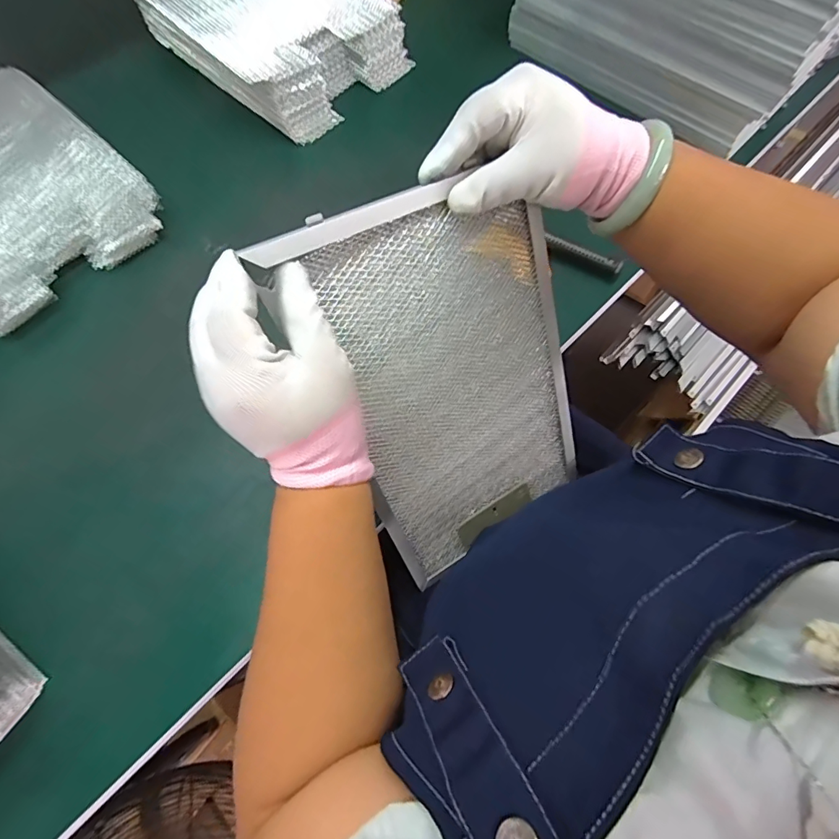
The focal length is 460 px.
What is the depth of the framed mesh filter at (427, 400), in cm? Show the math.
Edges: (242, 248), (423, 589)
Real size ≈ 31.6 cm
Apparent size = √((423 - 242)² + (589 - 248)²) = 386 px
Depth = focal length × real size / apparent size = 460 × 31.6 / 386 = 37.7 cm
